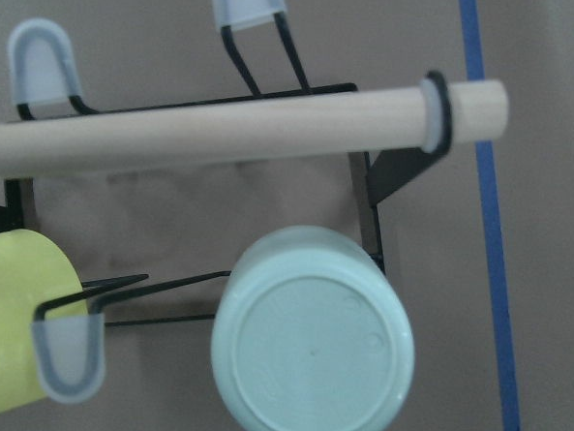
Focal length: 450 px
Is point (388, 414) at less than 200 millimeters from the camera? yes
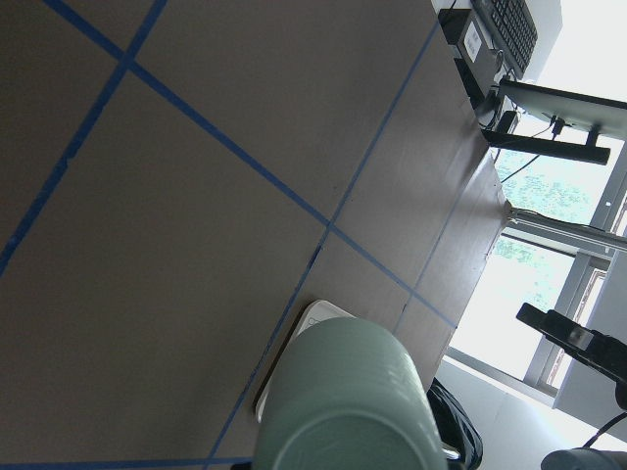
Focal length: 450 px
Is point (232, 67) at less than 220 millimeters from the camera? no
